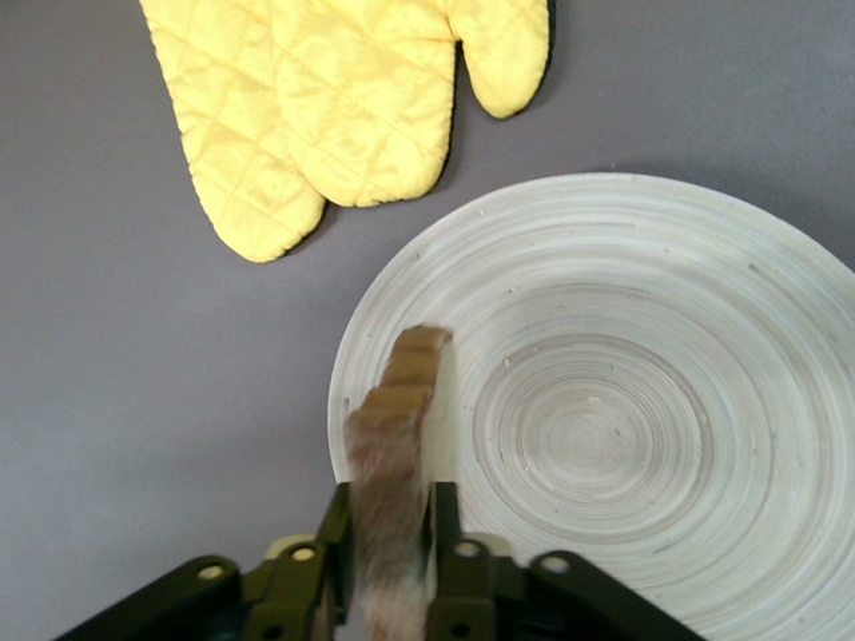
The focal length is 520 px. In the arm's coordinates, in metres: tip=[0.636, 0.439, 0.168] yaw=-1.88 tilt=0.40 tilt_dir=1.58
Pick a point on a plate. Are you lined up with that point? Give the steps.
Plate: pixel (655, 334)
Going straight down, the gripper lands at: (503, 370)
Error right in the picture ≈ 0.078 m
Error up in the picture ≈ 0.028 m
Picture right, in the arm's axes = (cos(yaw), sin(yaw)) = (cos(-1.88), sin(-1.88)) = (-0.304, -0.953)
Picture up, in the arm's axes = (-sin(yaw), cos(yaw)) = (0.953, -0.304)
Move = error right × picture right + error up × picture up = 0.078 × (-0.304, -0.953) + 0.028 × (0.953, -0.304) = (0.003, -0.083) m
Target = tip + move = (0.636, 0.439) + (0.003, -0.083) = (0.639, 0.356) m
Length of the move = √(0.003² + (-0.083)²) = 0.083 m
Lined up (within 0.02 m)? 0.083 ≥ 0.02, so no
